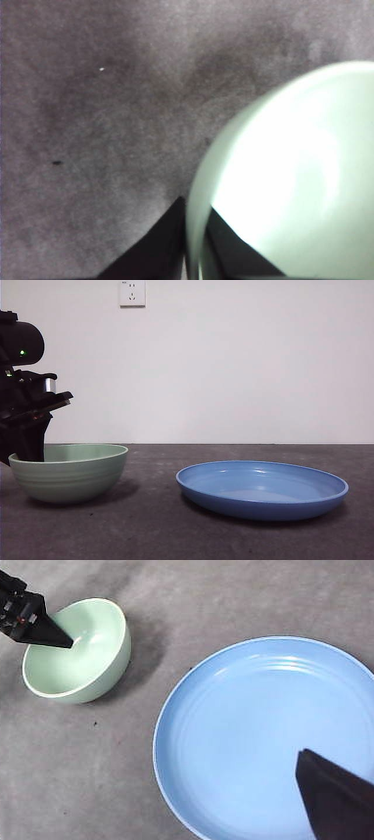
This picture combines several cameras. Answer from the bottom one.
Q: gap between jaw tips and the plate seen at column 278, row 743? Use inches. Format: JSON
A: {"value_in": 11.3}
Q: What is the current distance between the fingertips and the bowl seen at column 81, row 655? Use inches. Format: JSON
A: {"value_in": 16.9}
